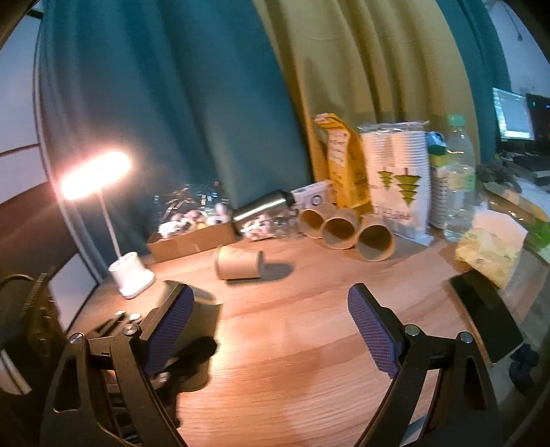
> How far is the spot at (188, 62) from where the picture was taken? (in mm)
416 mm.
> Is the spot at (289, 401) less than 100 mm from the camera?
No.
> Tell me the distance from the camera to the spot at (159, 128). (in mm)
496 mm.
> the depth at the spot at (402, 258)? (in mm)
336 mm.
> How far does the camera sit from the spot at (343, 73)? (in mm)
478 mm.
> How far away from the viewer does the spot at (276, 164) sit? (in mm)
575 mm.
